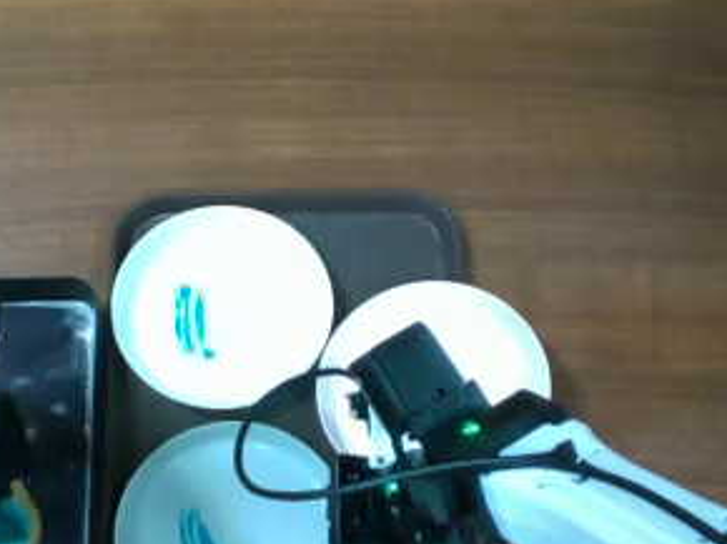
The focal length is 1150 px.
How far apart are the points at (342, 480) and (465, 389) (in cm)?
13.0
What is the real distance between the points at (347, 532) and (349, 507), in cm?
1.8
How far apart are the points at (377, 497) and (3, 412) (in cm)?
26.9
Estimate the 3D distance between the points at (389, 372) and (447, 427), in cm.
5.0
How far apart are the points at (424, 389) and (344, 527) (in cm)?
13.2
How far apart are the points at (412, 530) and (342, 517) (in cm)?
4.9
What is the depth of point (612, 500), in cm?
54.9
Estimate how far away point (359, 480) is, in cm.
80.4
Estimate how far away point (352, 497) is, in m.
0.797
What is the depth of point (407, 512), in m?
0.764
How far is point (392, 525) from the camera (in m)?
0.786
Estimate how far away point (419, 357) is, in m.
0.705
